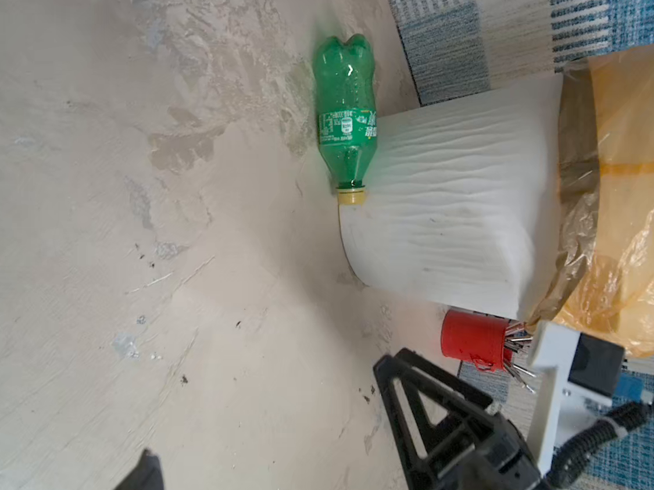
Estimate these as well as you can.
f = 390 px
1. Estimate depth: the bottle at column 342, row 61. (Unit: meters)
approximately 0.394 meters
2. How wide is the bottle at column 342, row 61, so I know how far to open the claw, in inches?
approximately 2.3 inches
